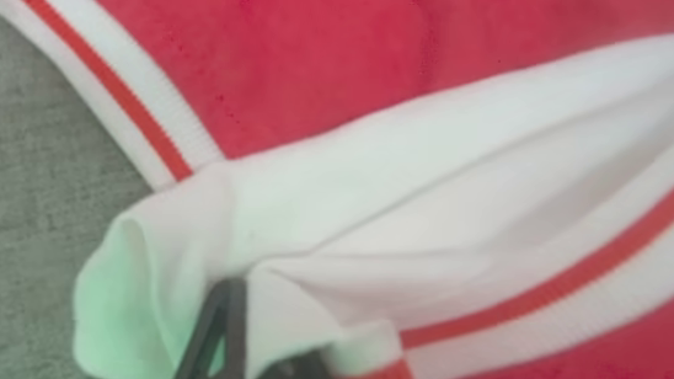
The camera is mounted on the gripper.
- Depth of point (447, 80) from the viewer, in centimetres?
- 12.3 cm
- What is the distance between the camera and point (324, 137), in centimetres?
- 11.1 cm
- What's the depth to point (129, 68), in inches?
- 4.3 in
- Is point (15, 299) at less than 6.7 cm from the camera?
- no
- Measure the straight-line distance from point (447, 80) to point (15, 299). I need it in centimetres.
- 9.2 cm
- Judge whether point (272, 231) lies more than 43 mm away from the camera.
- yes
